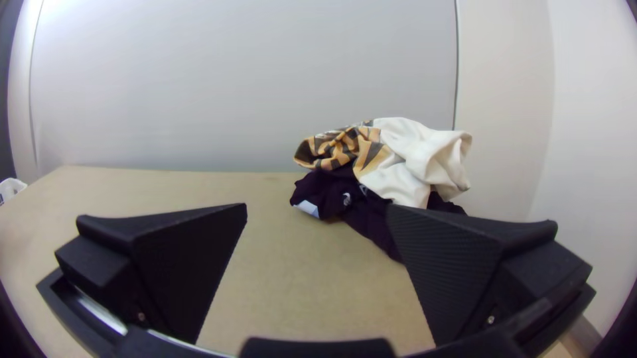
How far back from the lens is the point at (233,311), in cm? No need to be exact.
18 centimetres.
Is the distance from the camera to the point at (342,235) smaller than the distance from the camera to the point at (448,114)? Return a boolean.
True
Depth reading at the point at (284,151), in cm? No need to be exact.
61 centimetres.
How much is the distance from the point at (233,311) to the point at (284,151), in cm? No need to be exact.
46 centimetres.
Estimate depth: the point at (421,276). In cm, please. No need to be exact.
7 centimetres.
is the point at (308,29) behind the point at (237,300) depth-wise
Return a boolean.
True
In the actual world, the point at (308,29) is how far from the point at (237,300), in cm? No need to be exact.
59 centimetres.
